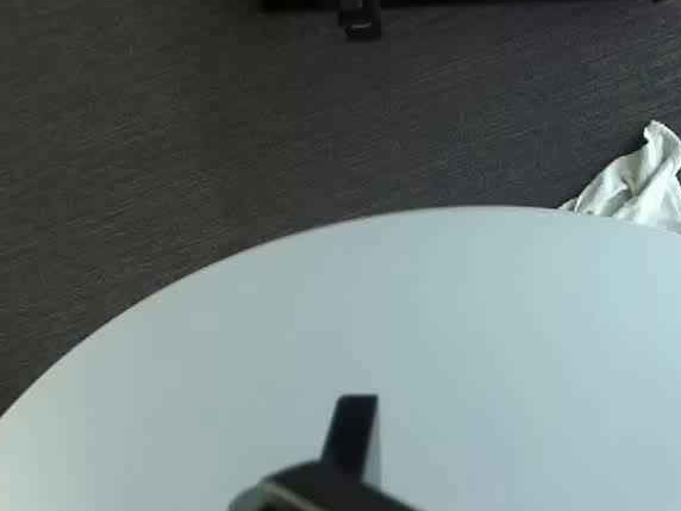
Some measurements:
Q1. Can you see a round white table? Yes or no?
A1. yes

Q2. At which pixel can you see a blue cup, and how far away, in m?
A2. I can't spot any blue cup.

